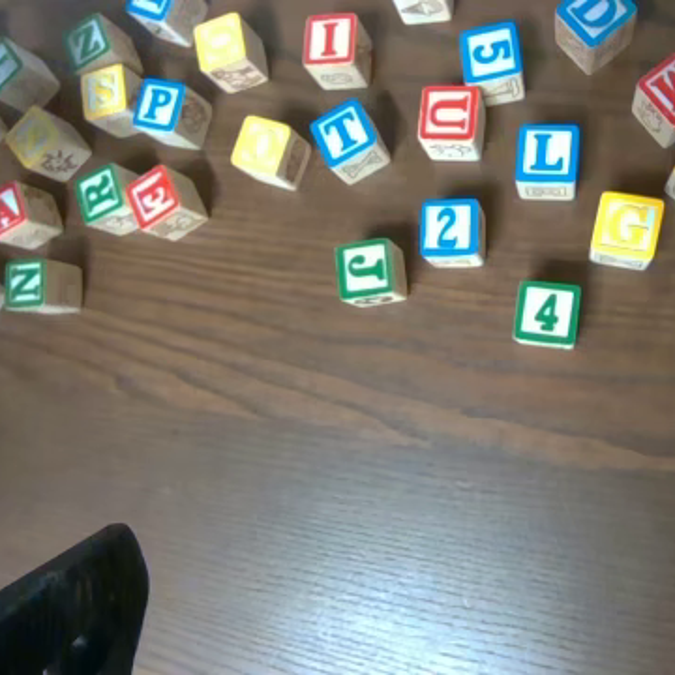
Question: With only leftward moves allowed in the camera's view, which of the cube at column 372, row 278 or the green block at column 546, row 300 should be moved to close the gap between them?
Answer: The green block

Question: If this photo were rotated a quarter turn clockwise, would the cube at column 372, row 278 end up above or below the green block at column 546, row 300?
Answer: Above

